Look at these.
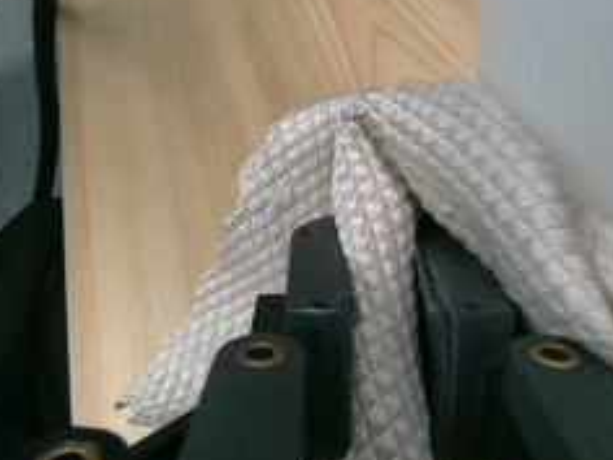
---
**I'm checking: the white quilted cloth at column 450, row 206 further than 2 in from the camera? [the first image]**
Yes

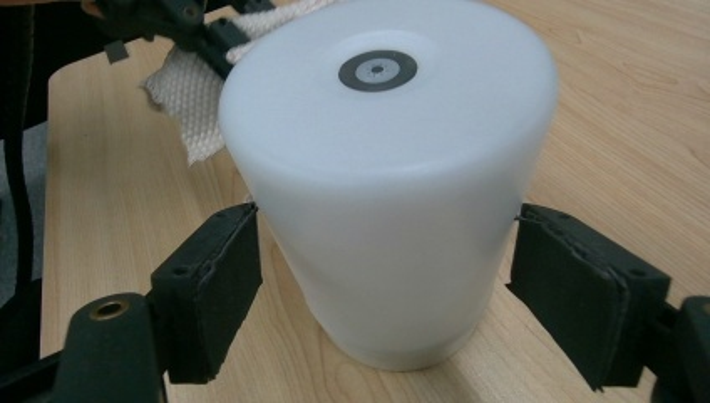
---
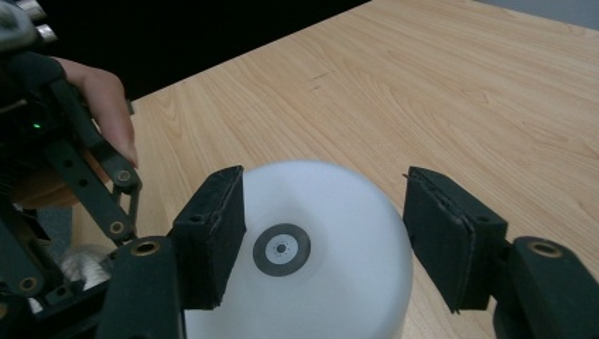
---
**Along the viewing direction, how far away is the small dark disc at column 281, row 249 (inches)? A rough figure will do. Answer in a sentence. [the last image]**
The small dark disc at column 281, row 249 appears at a camera distance of 3 in.

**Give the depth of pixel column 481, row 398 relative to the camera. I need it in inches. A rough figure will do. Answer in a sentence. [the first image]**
Pixel column 481, row 398 lies at roughly 3 in from the camera.

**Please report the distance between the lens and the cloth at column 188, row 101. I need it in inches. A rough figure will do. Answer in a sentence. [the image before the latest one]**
The depth of the cloth at column 188, row 101 is 6 in.

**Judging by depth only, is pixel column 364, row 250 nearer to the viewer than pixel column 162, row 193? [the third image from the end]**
Yes

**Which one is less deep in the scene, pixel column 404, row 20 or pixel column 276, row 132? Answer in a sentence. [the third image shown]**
Of pixel column 276, row 132 and pixel column 404, row 20, the one nearer the lens is pixel column 276, row 132.

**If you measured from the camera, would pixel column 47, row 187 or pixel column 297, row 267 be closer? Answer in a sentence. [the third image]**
Of the two, pixel column 47, row 187 and pixel column 297, row 267, the one nearest the camera is pixel column 297, row 267.

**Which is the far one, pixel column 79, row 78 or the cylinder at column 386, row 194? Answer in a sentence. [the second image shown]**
Of pixel column 79, row 78 and the cylinder at column 386, row 194, the more distant from the viewpoint is pixel column 79, row 78.

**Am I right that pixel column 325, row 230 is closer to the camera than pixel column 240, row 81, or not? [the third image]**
Yes

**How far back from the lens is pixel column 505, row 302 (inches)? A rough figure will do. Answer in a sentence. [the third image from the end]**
Pixel column 505, row 302 is at a depth of 3 in.

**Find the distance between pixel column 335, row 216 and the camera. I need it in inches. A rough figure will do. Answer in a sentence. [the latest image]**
Pixel column 335, row 216 is at a depth of 3 in.

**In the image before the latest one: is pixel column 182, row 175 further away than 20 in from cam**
No

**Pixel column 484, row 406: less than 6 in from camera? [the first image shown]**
Yes

